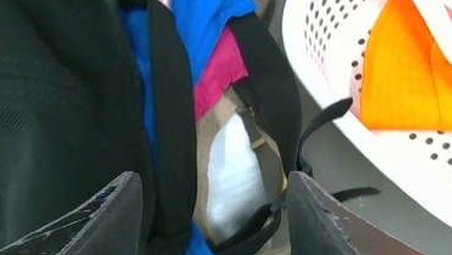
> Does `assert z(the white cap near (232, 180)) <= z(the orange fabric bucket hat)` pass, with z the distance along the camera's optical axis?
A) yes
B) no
A) yes
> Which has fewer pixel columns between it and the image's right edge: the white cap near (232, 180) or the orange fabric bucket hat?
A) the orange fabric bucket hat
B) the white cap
A) the orange fabric bucket hat
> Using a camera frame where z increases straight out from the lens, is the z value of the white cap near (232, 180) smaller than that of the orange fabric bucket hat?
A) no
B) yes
B) yes
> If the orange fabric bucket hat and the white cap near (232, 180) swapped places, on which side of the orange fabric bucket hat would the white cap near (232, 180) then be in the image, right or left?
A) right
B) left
A) right
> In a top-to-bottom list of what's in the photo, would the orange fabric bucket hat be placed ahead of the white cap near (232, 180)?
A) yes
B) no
A) yes
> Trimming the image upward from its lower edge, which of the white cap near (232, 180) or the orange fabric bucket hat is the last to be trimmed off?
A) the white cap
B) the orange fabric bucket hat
B) the orange fabric bucket hat
